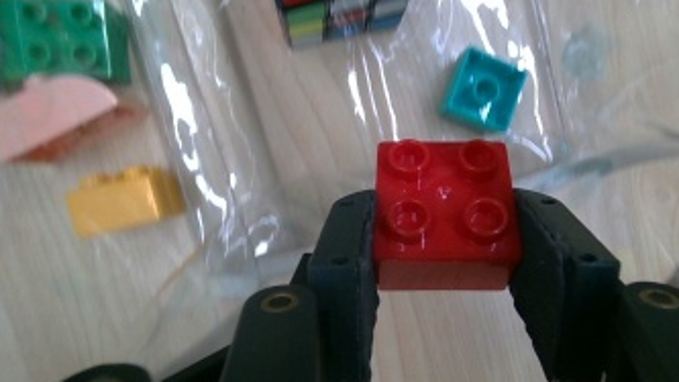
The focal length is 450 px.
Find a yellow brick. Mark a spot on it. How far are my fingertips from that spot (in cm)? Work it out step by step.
Where the fingertips would meet: at (442, 220), depth ≈ 11.2 cm
Yellow brick: at (121, 201), depth ≈ 17.5 cm
Ahead = object depth − fingertip depth = 17.5 − 11.2 = 6.3 cm
Right of the fingertips ≈ -12.2 cm
Down from the fingertips ≈ -0.4 cm
Distance = √(ahead² + right² + down²) = √(6.3² + (-12.2)² + (-0.4)²) = 13.7 cm
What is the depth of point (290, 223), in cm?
21.8
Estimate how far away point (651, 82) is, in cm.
25.2
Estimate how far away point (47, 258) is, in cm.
20.0
